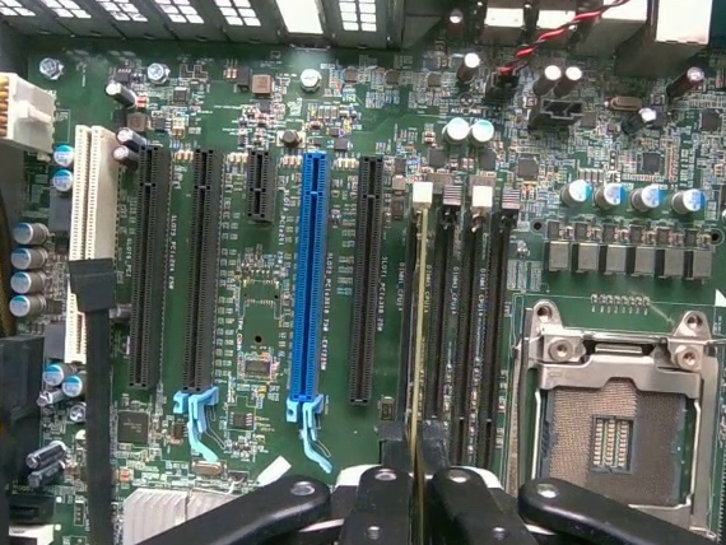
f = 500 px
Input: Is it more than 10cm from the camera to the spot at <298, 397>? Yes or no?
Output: yes
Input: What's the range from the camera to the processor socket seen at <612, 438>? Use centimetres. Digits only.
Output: 18.4
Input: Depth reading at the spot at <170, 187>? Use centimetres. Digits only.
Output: 19.4
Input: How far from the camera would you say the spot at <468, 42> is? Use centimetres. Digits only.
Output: 18.7
